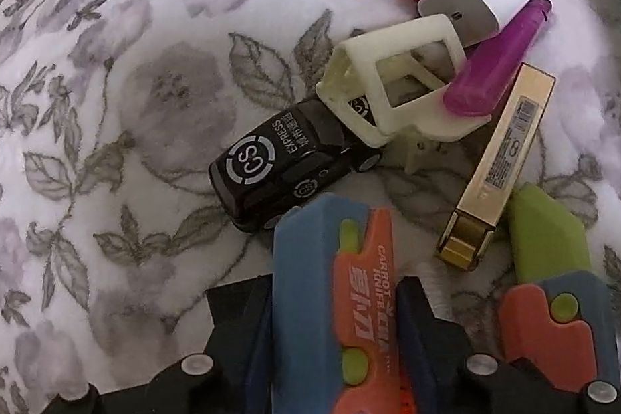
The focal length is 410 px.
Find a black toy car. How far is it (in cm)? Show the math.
Position in the image: (300, 150)
Opposite edges: (221, 202), (345, 127)
Span in pixels = √((345 − 221)² + (202 − 127)²) = 145 px
True span ≈ 5.2 cm
Depth = focal length × true span ÷ span in pixels = 410 × 5.2 ÷ 145 = 14.7 cm
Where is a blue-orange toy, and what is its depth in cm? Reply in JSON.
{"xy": [333, 256], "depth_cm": 10.6}
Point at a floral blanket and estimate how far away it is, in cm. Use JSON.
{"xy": [43, 235], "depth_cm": 18.5}
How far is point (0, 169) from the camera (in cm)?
20.6
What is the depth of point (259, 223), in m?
0.153
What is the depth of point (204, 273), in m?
0.162
